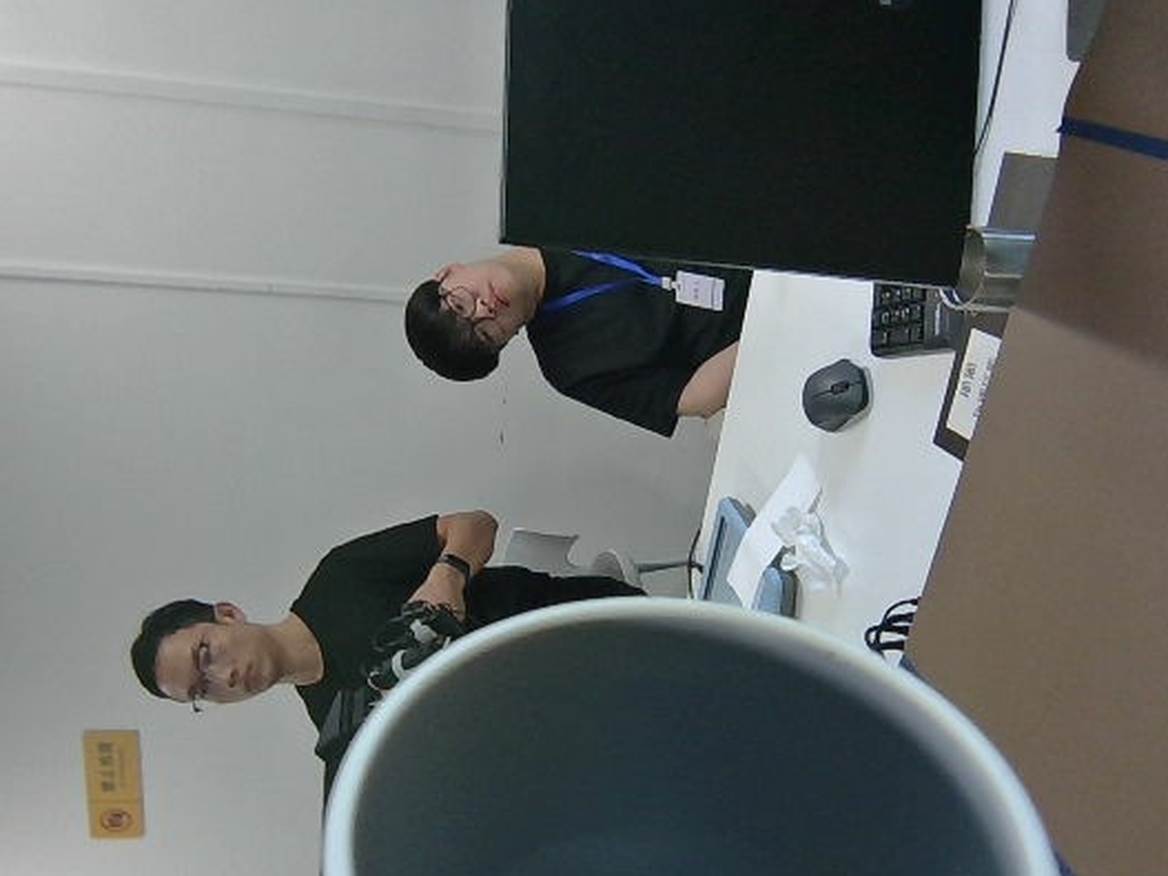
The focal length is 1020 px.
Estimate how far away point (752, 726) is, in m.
0.155
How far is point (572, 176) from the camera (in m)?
0.607
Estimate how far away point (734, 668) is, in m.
0.154
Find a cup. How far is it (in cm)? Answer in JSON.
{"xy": [683, 812], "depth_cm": 16.3}
